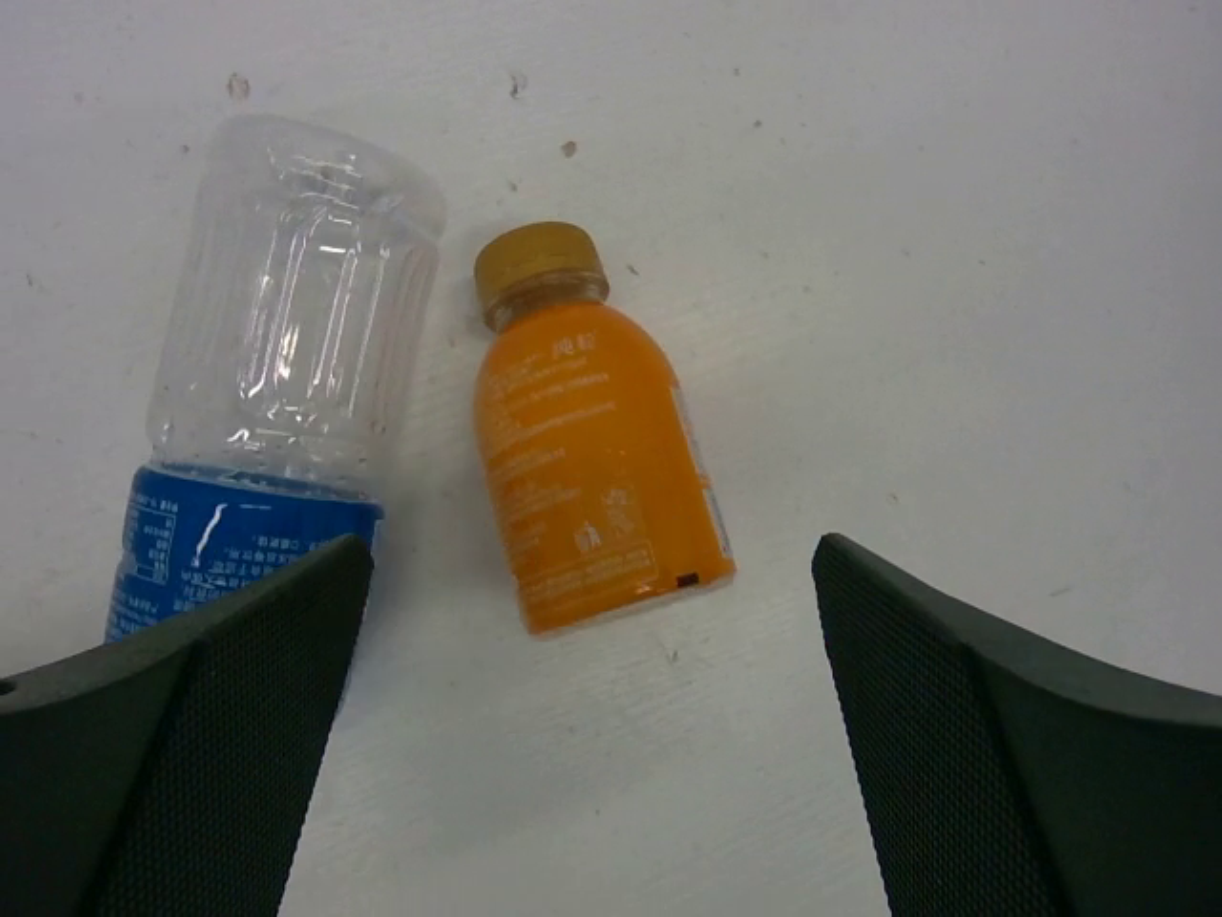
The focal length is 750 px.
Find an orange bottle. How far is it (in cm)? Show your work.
Location: (592, 459)
Endpoints: (480, 445), (678, 386)
Span in the image = sqrt((678 - 480)^2 + (445 - 386)^2) = 207 px
True span: about 5.8 cm
Distance = focal length * true span / span in the image = 750 * 5.8 / 207 = 21.0 cm
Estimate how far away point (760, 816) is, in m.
0.27
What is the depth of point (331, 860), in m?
0.24
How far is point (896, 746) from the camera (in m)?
0.11
